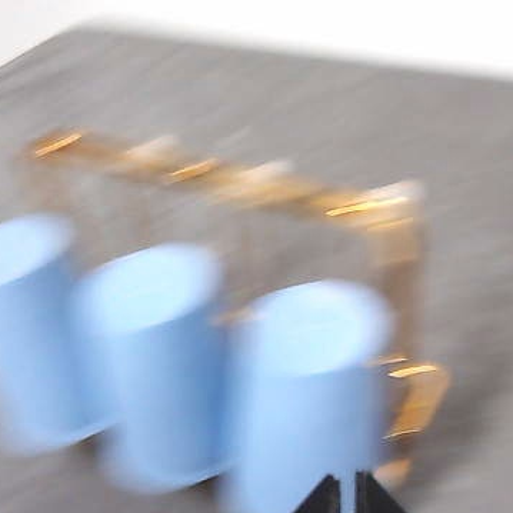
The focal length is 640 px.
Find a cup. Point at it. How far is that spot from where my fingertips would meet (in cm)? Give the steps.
Where the fingertips would meet: pixel (349, 495), depth ≈ 12.3 cm
Cup: pixel (150, 306), depth ≈ 29.3 cm
Ahead = object depth − fingertip depth = 29.3 − 12.3 = 17.0 cm
Right of the fingertips ≈ -8.9 cm
Down from the fingertips ≈ -4.5 cm
Distance = √(ahead² + right² + down²) = √(17.0² + (-8.9)² + (-4.5)²) = 19.7 cm
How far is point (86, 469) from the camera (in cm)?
41.2
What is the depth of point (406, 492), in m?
0.376
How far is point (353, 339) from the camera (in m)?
0.264
